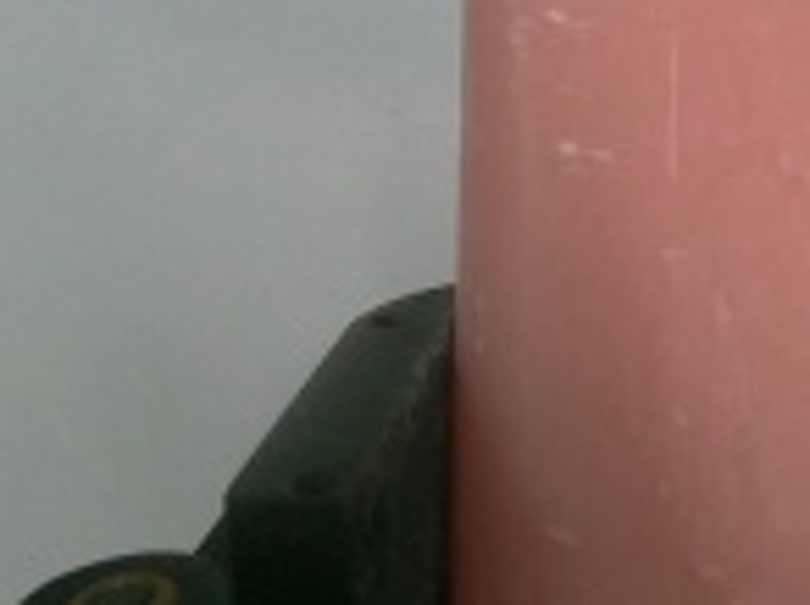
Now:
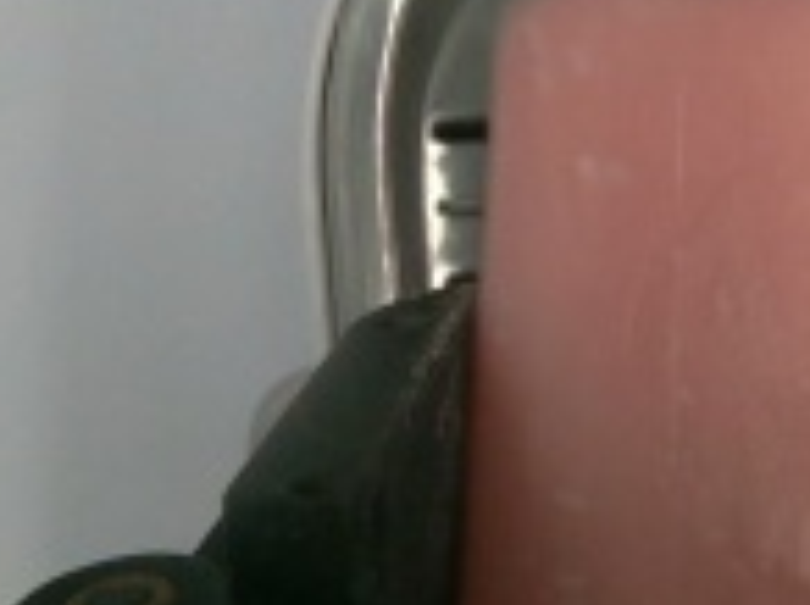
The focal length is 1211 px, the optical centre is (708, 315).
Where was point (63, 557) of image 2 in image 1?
out of view
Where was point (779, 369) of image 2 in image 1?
moved
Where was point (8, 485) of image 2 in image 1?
out of view
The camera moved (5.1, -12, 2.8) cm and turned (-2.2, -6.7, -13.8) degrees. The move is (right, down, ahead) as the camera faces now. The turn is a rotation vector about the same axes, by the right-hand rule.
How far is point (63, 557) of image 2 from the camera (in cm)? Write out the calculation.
Same point in image 1: out of view, so can't triangulate
Estimated depth ~ 15.9 cm
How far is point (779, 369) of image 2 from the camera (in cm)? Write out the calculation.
Same point in image 1: it moved, so can't triangulate
Estimated depth ~ 7.2 cm
